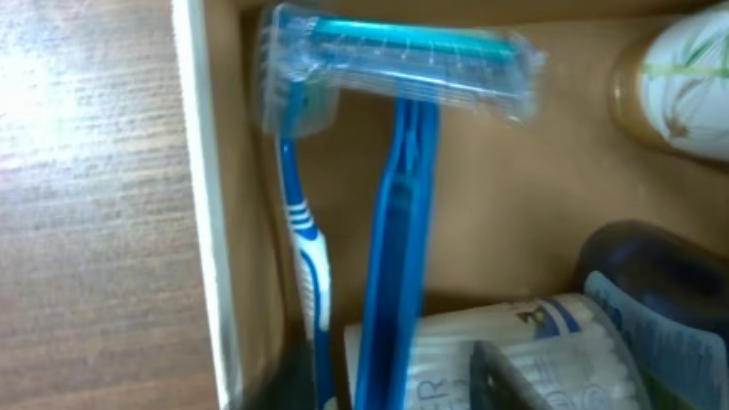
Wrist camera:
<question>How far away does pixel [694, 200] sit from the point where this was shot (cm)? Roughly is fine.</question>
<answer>21 centimeters.</answer>
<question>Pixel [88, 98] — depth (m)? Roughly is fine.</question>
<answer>0.21 meters.</answer>
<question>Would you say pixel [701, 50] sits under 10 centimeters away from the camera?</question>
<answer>No.</answer>
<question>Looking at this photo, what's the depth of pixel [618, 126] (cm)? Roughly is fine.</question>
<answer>21 centimeters.</answer>
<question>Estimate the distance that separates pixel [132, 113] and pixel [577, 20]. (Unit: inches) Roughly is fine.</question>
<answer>7 inches.</answer>
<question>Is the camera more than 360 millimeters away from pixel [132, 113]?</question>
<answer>No.</answer>
